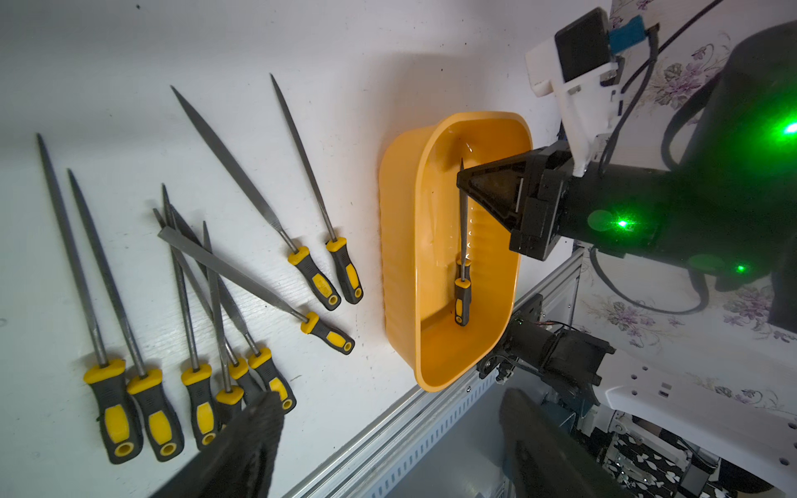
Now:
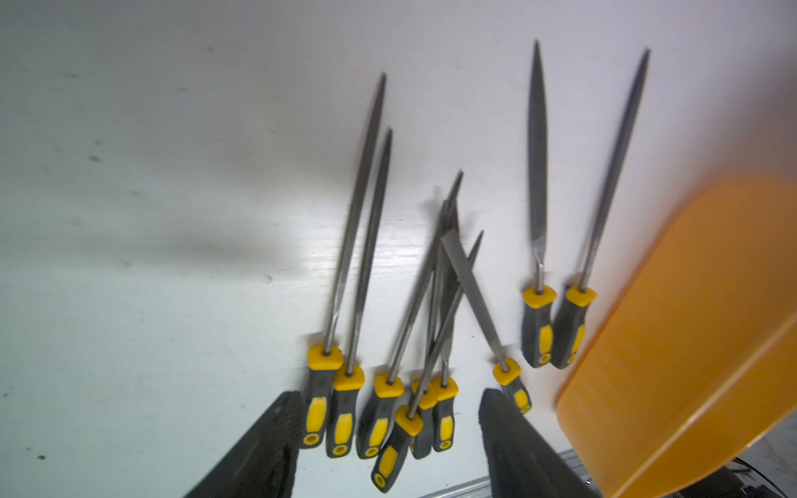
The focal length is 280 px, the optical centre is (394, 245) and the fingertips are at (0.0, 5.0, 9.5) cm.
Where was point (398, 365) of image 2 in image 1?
[197, 353]
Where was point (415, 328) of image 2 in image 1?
[198, 317]
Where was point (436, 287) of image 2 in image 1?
[194, 277]
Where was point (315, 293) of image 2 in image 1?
[67, 318]
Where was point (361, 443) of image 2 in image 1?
[194, 435]
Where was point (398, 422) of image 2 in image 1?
[219, 399]
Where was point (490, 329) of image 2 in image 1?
[267, 295]
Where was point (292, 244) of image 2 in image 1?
[15, 283]
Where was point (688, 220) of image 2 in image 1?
[383, 170]
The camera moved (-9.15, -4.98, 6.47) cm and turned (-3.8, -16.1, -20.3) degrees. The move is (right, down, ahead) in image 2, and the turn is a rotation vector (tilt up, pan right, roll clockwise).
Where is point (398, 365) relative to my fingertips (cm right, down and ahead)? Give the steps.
In image 1: (197, 353)
Lens distortion: small
Without the rotation = (197, 353) rotated by (3.8, 16.1, 20.3) degrees = (281, 268)
Shift in x = 281 - 398 = -117 px
Pixels from centre = 281 - 394 = -113 px
Depth = (focal length * move right - pixels from centre * move ahead) / shift = (280 * (-9.15) - (-113) * 6.47) / (-117) = (-2562 - (-731.11)) / (-117) = -1830.89 / (-117) = 15.6 cm
Right of the camera ~ 0.2 cm
Down from the camera ~ 6.3 cm
Offset = (right, down, depth) - fingertips = (0.2, 6.3, 15.6) - (0.0, 5.0, 9.5) = (0.2, 1.3, 6.1) cm
Between the fingers? no
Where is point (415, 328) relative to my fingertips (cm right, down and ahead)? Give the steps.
In image 1: (198, 317)
Lens distortion: small
Without the rotation = (198, 317) rotated by (3.8, 16.1, 20.3) degrees = (291, 240)
Shift in x = 291 - 415 = -124 px
Pixels from centre = 291 - 394 = -103 px
Depth = (focal length * move right - pixels from centre * move ahead) / shift = (280 * (-9.15) - (-103) * 6.47) / (-124) = (-2562 - (-666.41)) / (-124) = -1895.59 / (-124) = 15.3 cm
Right of the camera ~ 1.2 cm
Down from the camera ~ 4.2 cm
Offset = (right, down, depth) - fingertips = (1.2, 4.2, 15.3) - (0.0, 5.0, 9.5) = (1.2, -0.8, 5.8) cm
Between the fingers? no
